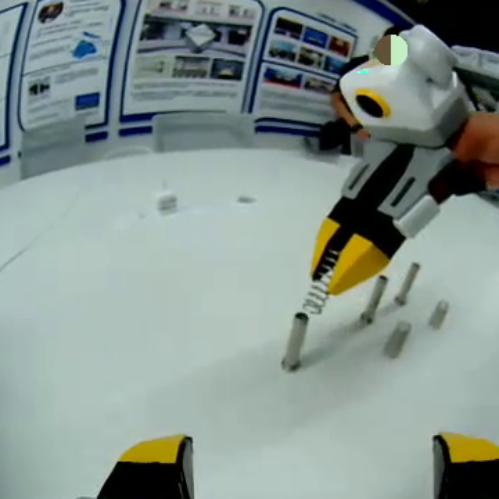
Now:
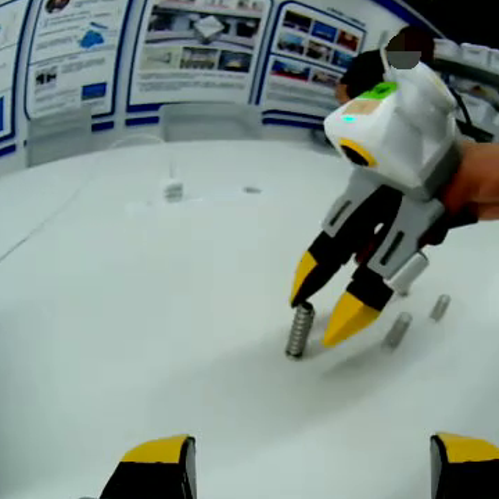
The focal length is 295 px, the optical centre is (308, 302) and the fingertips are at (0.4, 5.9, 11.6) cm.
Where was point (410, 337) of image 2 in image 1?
[409, 344]
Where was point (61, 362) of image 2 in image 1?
[58, 375]
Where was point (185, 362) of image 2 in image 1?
[180, 373]
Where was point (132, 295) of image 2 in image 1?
[127, 309]
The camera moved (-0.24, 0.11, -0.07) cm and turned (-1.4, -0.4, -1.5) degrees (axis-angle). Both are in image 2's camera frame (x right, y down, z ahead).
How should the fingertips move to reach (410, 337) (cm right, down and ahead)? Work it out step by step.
In image 1: (409, 344)
Lens distortion: small
With the camera's turn undone = (409, 344) rotated by (1.4, 0.4, 1.5) degrees = (410, 339)
Shift in y = 339 − 337 = 2 px, too small to triangulate
Estimated depth ≈ 31.5 cm
Right of the camera ≈ 11.4 cm
Down from the camera ≈ 4.0 cm
Offset = (right, down, depth) − fingertips = (11.4, 4.0, 31.5) − (0.4, 5.9, 11.6) = (11.0, -1.9, 19.9) cm
Is that point where the fingertips would close? no
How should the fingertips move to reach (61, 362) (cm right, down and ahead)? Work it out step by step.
In image 1: (58, 375)
Lens distortion: too large to triangulate
Estimated depth ≈ 18.8 cm
Right of the camera ≈ -21.8 cm
Down from the camera ≈ 5.3 cm
Offset = (right, down, depth) − fingertips = (-21.8, 5.3, 18.8) − (0.4, 5.9, 11.6) = (-22.2, -0.6, 7.2) cm
Is that point where the fingertips would close? no
